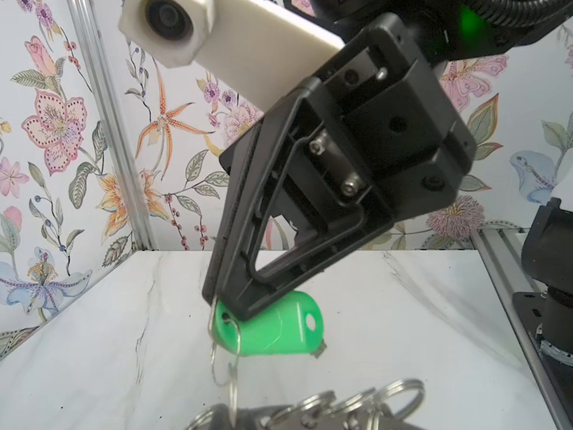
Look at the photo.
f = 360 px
Prompt: Ranking pixel (95, 216) and pixel (391, 110) by distance from the camera, which comes out farther?
a. pixel (95, 216) b. pixel (391, 110)
Response: a. pixel (95, 216)

Prompt: Ranking pixel (196, 166) and the green tag at (272, 327) by distance from the camera, which comes out farther?
a. the green tag at (272, 327) b. pixel (196, 166)
Response: b. pixel (196, 166)

Prompt: Ranking pixel (170, 218) and pixel (143, 352) by distance from the camera, which comes out farther?
a. pixel (170, 218) b. pixel (143, 352)
Response: a. pixel (170, 218)

